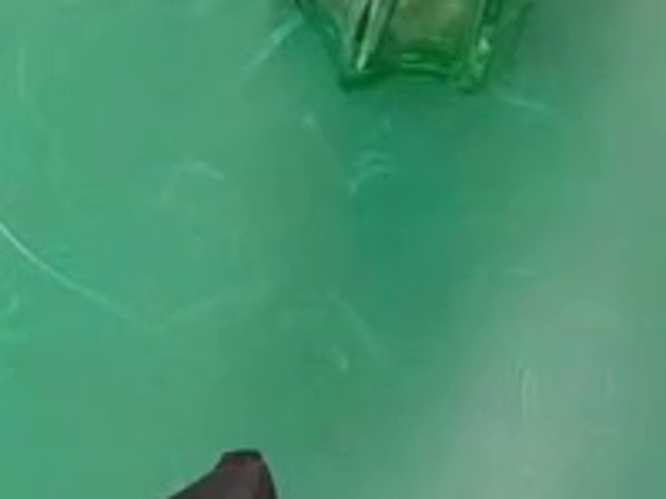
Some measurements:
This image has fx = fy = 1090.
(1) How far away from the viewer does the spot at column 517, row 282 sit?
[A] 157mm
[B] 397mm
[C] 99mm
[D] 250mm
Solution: D
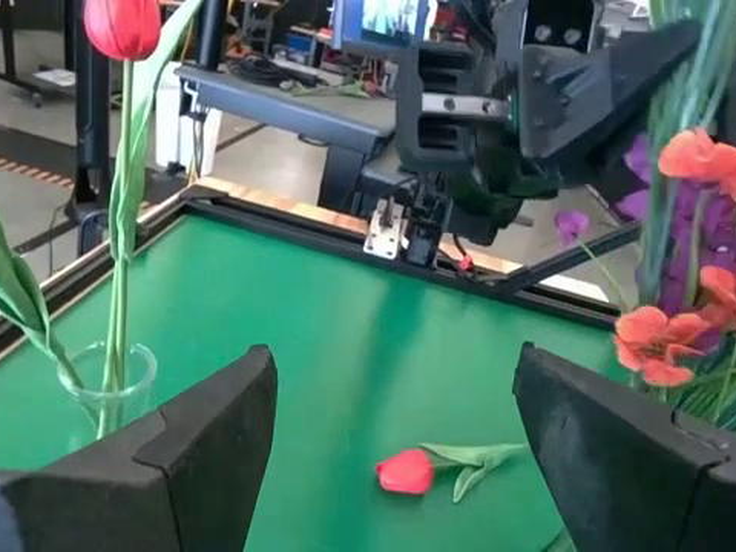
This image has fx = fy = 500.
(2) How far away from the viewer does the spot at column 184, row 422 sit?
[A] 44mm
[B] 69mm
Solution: B
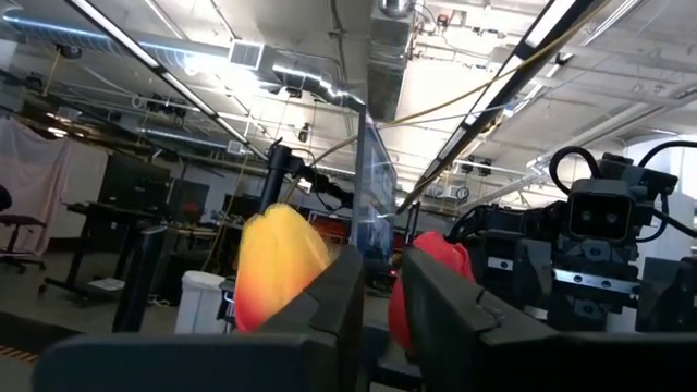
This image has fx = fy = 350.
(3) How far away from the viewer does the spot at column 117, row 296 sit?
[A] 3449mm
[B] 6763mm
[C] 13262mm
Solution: A
